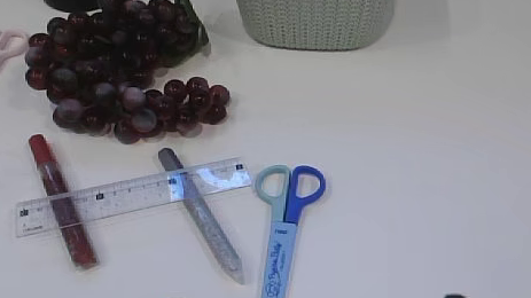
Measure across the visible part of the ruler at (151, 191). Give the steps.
Real size ≈ 15.9 cm
Edge pixels: (17, 220), (246, 171)
Size in the image = sqrt((246 - 17)^2 + (220 - 171)^2) = 234 px
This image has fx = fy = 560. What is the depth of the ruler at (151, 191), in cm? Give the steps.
Distance from the camera = focal length * real size / size in the image = 560 * 15.9 / 234 = 38.1 cm
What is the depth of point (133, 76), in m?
0.47
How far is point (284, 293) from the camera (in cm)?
36.8
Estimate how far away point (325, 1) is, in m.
0.48
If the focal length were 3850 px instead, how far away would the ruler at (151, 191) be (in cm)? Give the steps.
Distance from the camera = focal length * real size / size in the image = 3850 * 15.9 / 234 = 261.6 cm
